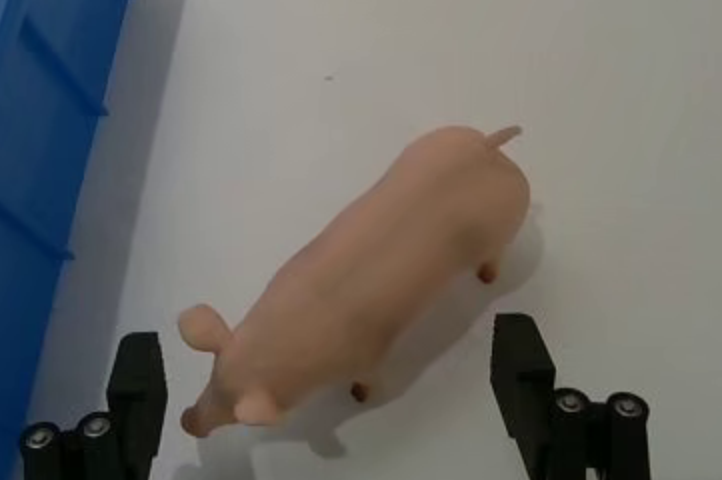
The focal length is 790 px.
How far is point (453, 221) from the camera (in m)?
0.175
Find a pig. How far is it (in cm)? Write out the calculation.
Location: (443, 213)
Opposite edges: (183, 423), (520, 173)
Size in pixels = √((520 - 183)² + (423 - 173)²) = 420 px
Actual size ≈ 9.6 cm
Depth = focal length · actual size / size in pixels = 790 · 9.6 / 420 = 18.1 cm
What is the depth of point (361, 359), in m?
0.171
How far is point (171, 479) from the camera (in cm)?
19.9
